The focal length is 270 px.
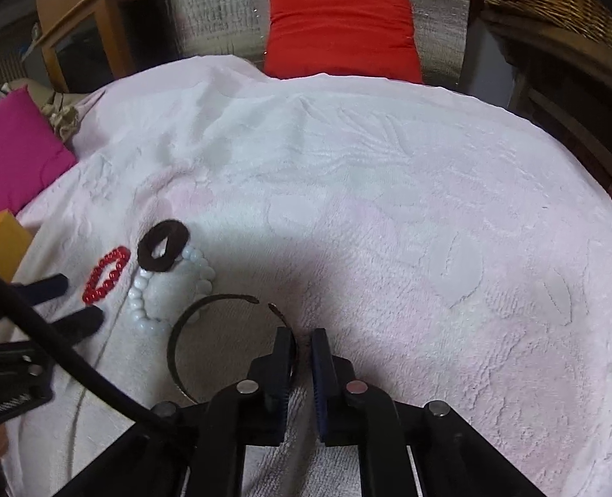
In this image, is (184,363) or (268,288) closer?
(184,363)

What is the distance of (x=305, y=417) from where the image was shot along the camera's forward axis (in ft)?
0.339

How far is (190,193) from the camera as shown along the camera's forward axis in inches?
7.89

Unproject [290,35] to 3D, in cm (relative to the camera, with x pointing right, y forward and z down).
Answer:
(-3.4, 52.8, -55.0)

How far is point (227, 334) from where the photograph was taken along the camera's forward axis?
13.2cm

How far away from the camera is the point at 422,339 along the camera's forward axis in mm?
123

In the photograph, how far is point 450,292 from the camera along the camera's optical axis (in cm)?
13.8

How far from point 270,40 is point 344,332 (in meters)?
0.738

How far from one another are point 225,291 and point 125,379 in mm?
83

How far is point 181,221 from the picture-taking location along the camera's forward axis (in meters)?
0.187

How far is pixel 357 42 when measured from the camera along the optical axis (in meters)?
0.504

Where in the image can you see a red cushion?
(341, 28)

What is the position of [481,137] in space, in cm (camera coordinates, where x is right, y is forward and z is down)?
(21.8, 26.2, -14.1)

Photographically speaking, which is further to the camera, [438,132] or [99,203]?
[438,132]

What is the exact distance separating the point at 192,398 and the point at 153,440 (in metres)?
0.067

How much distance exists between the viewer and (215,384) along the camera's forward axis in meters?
0.114

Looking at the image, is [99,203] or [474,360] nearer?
[474,360]

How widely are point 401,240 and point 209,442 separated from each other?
149 millimetres

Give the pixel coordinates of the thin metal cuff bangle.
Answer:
[189, 337]
